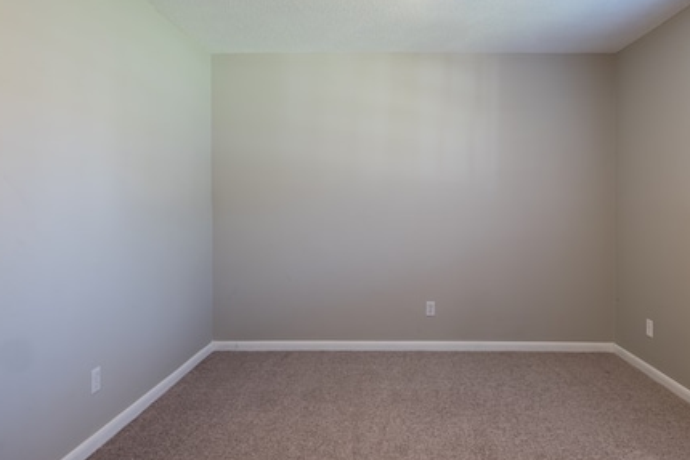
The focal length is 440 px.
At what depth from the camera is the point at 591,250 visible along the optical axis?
3408mm

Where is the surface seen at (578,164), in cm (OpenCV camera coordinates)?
(190, -53, 336)

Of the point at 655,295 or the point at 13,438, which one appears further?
the point at 655,295

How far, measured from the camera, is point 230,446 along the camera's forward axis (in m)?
2.37

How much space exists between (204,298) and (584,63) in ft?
11.7

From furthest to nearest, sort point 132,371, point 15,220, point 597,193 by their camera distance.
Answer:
point 597,193, point 132,371, point 15,220

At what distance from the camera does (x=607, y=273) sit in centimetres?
341

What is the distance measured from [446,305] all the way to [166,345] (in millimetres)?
2051

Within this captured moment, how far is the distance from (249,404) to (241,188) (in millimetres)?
1655

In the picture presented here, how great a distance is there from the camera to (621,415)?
2458 mm

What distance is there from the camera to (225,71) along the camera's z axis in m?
3.61

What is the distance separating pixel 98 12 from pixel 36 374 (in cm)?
171

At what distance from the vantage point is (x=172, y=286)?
3162 mm

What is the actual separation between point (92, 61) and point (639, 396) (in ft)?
11.9

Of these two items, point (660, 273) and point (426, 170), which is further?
point (426, 170)

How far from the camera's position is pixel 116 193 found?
249cm

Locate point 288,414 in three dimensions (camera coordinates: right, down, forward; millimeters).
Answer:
(-305, 1037, 2675)

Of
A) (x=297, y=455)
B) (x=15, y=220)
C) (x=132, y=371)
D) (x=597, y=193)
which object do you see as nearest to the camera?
(x=15, y=220)

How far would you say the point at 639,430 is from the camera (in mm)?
2300

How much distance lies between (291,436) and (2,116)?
1.93m

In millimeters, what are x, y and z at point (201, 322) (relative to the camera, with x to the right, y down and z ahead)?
(-1085, 698, 3627)

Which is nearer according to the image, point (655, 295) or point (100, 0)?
point (100, 0)

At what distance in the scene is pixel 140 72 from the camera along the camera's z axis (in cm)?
267
